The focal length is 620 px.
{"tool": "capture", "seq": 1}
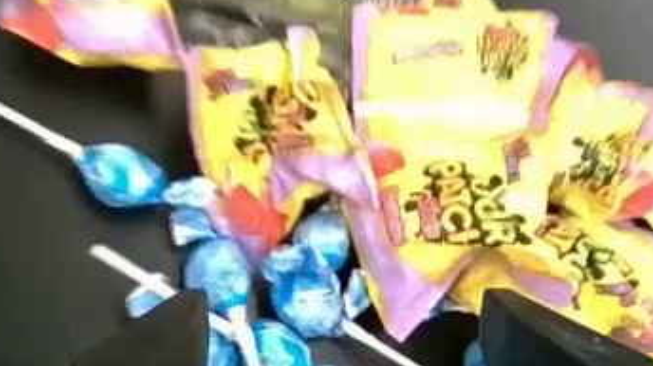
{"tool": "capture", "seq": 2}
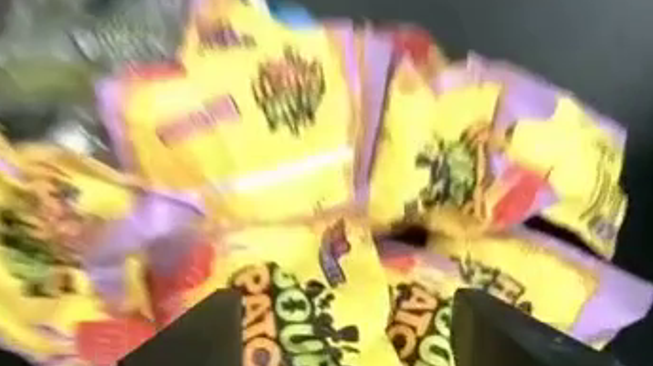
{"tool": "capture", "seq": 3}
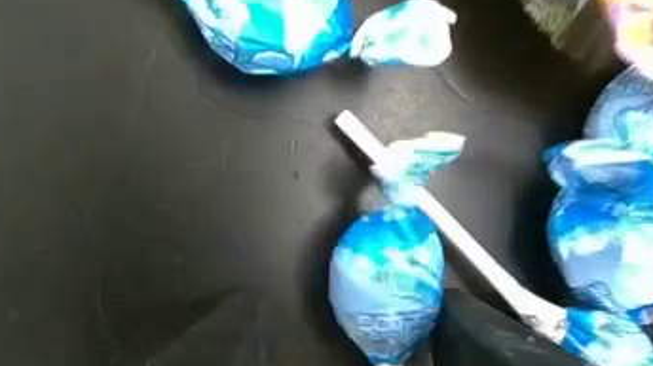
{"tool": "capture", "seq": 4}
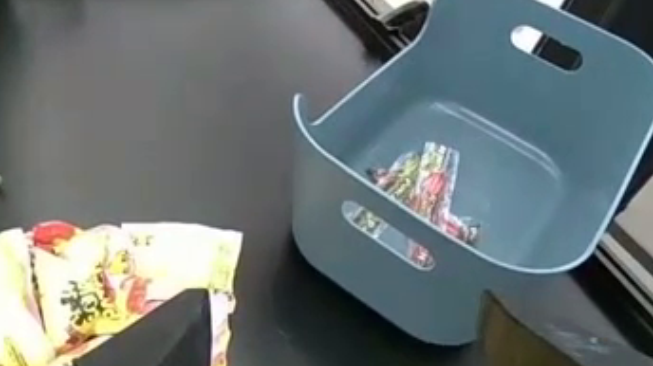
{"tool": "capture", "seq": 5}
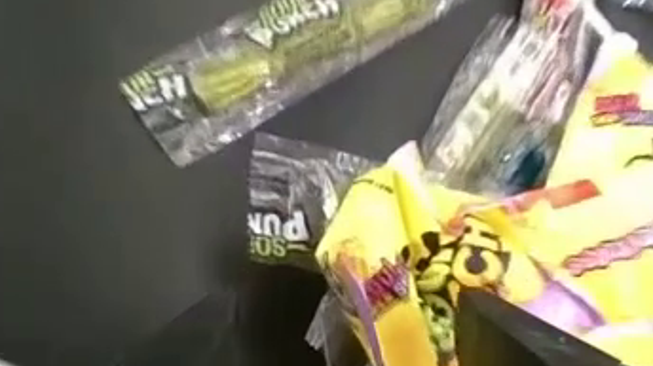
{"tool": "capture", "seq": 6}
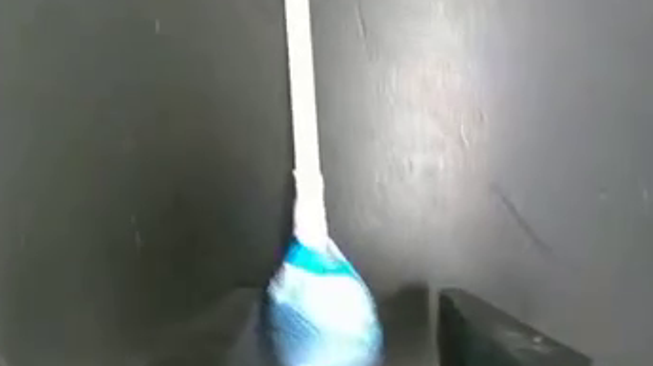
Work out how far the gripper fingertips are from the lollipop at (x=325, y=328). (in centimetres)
0.7 cm.
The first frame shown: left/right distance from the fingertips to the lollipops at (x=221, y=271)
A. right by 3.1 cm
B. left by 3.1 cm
B
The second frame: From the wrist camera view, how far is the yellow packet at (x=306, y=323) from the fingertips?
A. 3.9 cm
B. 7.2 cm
A
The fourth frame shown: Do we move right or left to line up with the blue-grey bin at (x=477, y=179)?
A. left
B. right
B
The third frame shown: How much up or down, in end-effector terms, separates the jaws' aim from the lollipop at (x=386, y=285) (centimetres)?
Up by 1.2 cm.
